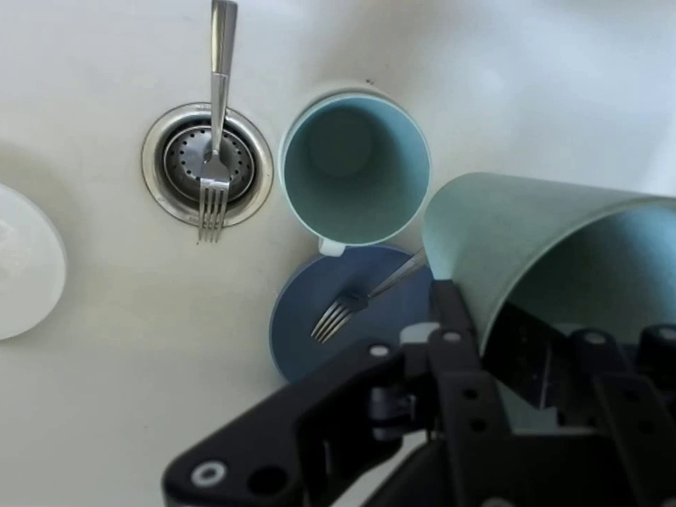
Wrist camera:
Find the depth of the fork near (x=218, y=134). Answer: 46 cm
Which is closer: pixel (x=577, y=425), pixel (x=128, y=116)? Answer: Pixel (x=577, y=425)
Who is nearer to the camera, pixel (x=354, y=263) or pixel (x=66, y=441)? Answer: Pixel (x=66, y=441)
What's the distance from my viewpoint to pixel (x=212, y=413)? Answer: 49 cm
Next, the distance between pixel (x=354, y=263) and the fork near (x=218, y=134). Answer: 17 cm
Give me the depth of pixel (x=40, y=75). Answer: 43 cm
Tell me the distance from the viewpoint to pixel (x=3, y=372). Answer: 45 cm
how far is pixel (x=577, y=425) from pixel (x=40, y=75) in real life Answer: 47 cm
